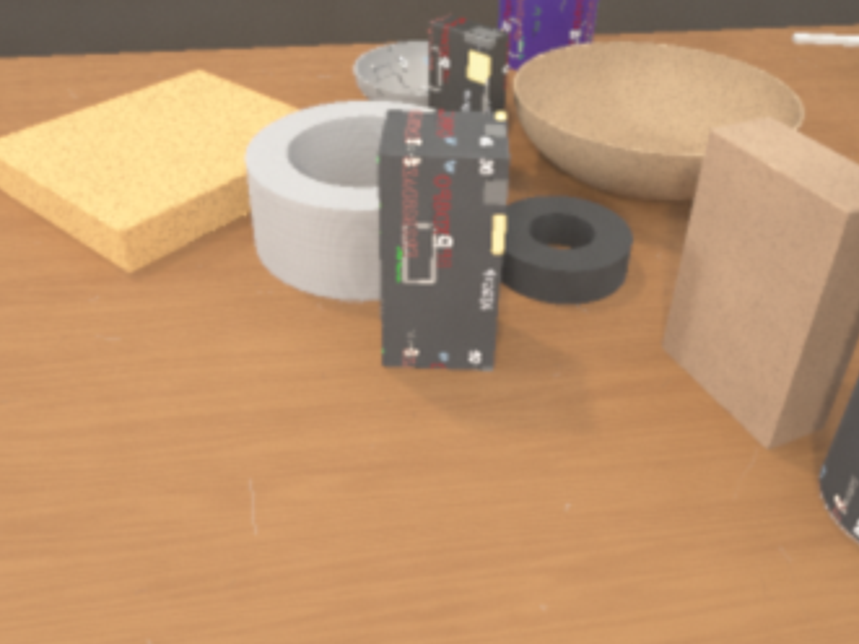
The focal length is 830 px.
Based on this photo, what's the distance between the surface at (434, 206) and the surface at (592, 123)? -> 25.3 centimetres
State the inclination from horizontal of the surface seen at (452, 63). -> 90°
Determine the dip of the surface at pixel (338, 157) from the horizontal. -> 90°
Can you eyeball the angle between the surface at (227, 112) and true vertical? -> 90°
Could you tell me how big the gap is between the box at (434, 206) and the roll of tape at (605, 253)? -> 2.1 centimetres
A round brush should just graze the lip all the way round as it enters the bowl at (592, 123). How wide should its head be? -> 15.3 centimetres
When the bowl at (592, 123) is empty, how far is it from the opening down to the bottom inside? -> 4.6 centimetres
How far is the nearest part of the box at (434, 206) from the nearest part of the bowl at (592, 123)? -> 9.3 centimetres
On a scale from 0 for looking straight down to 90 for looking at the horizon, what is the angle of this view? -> 51°
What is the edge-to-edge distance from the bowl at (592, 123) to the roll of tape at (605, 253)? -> 1.5 centimetres
